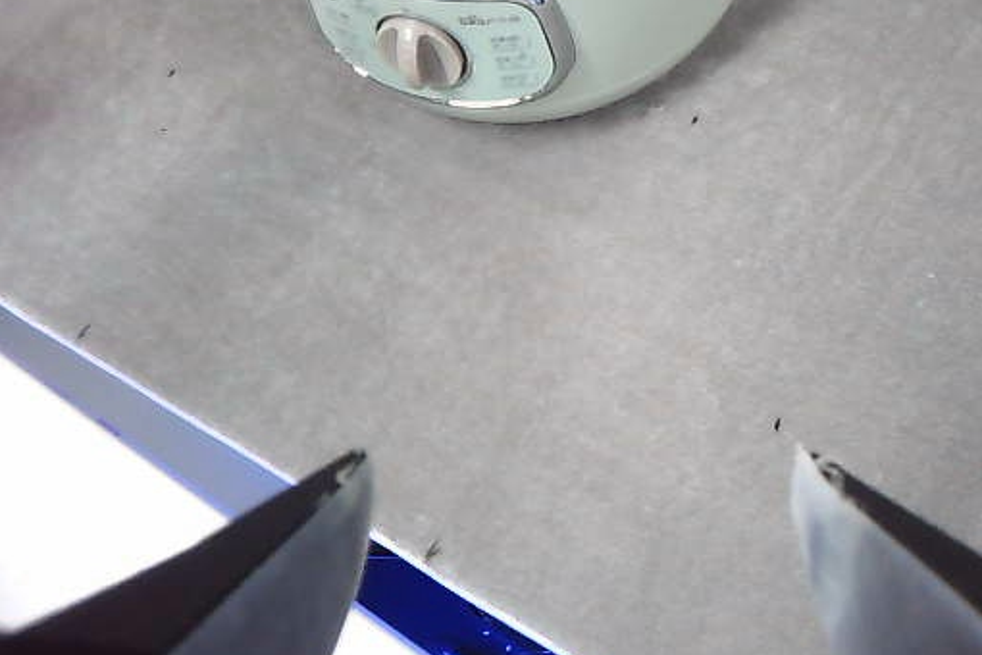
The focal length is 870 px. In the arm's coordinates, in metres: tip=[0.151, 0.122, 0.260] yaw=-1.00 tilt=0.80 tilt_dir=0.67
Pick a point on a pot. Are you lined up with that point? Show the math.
Pot: at (601, 2)
Where the gripper would land if it went straight down: (652, 618)
Error right in the picture ≈ -0.015 m
Error up in the picture ≈ 0.237 m
Picture right, in the arm's axes = (cos(yaw), sin(yaw)) = (cos(-1.00), sin(-1.00)) = (0.540, -0.841)
Picture up, in the arm's axes = (-sin(yaw), cos(yaw)) = (0.841, 0.540)
Move = error right * picture right + error up * picture up = -0.015 * (0.540, -0.841) + 0.237 * (0.841, 0.540) = (0.191, 0.141) m
Goal = tip + move = (0.151, 0.122) + (0.191, 0.141) = (0.342, 0.263) m
Length of the move = sqrt(0.191^2 + 0.141^2) = 0.237 m
Lined up (within 0.02 m)? 0.237 >= 0.02, so no
